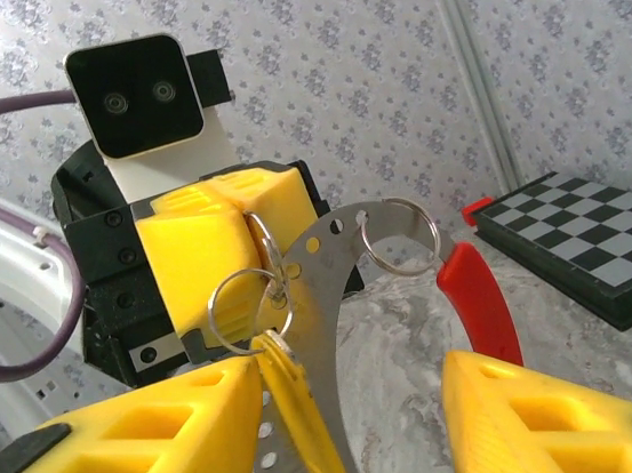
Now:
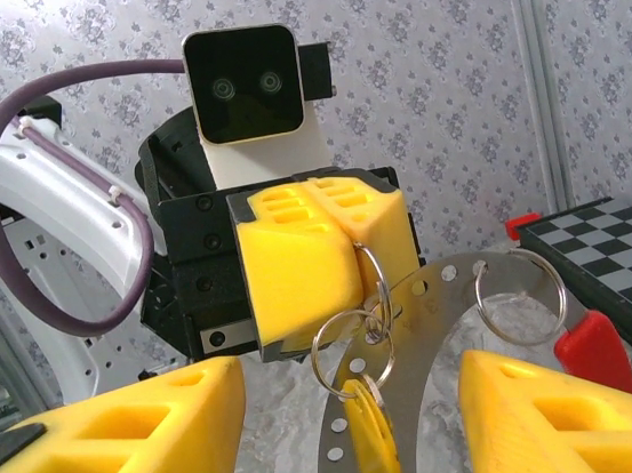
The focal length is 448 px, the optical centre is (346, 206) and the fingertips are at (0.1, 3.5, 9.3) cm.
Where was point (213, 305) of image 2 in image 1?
[137, 320]
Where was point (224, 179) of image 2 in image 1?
[132, 193]
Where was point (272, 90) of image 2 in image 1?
[166, 99]
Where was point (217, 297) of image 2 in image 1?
[141, 311]
